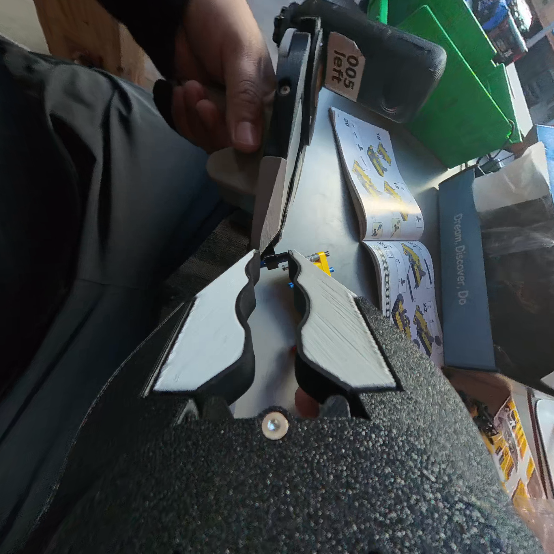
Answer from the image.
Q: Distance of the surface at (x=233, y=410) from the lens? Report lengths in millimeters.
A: Close to 166 millimeters.
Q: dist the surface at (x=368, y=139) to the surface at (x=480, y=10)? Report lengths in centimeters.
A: The distance is about 65 centimeters.
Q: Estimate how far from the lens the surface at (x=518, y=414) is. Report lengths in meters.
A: Depth: 0.40 meters.
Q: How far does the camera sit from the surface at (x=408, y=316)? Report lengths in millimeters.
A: 291 millimeters.
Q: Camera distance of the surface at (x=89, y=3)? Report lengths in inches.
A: 21 inches from the camera.
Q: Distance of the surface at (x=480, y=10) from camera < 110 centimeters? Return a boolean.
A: True
